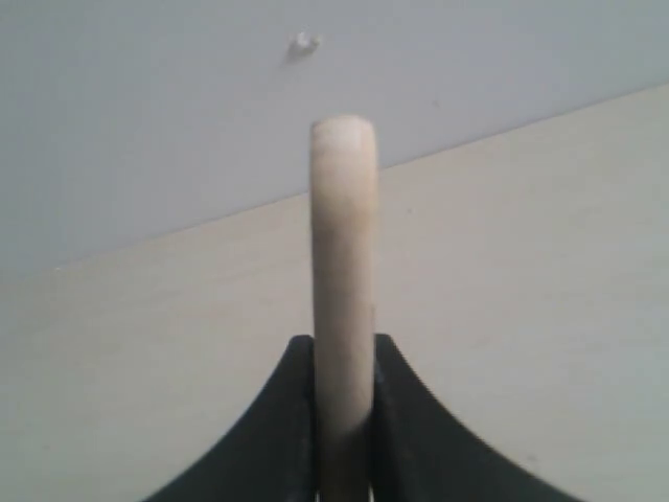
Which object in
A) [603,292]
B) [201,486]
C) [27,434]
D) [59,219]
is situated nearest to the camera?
[201,486]

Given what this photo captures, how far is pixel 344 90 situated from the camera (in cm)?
41.1

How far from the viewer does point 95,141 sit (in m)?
0.456

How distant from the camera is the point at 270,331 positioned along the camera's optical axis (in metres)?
0.353

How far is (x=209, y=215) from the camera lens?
505 mm

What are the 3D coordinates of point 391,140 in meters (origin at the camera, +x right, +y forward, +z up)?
(0.050, 0.440, 0.077)

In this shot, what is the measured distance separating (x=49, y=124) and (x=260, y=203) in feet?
0.628

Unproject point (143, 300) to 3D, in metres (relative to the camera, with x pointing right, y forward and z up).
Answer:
(-0.162, 0.443, -0.060)

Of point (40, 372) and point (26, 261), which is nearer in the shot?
point (40, 372)

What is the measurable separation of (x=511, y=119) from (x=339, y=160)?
0.384m

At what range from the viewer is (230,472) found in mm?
68

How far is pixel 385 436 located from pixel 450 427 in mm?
10

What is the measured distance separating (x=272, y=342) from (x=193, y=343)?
68mm

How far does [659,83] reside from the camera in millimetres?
399

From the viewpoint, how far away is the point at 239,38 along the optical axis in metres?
0.388

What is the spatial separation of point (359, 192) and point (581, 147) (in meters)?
0.350

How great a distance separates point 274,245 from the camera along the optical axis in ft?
1.423

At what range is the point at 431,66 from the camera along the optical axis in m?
0.396

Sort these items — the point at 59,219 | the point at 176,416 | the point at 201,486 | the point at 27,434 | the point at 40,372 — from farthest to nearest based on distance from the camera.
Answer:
the point at 59,219, the point at 40,372, the point at 27,434, the point at 176,416, the point at 201,486

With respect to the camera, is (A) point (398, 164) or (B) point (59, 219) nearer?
(A) point (398, 164)

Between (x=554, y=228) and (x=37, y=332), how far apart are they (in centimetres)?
44.0

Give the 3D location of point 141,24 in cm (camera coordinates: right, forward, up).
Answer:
(-14.2, 38.7, 15.3)

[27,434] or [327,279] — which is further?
[27,434]
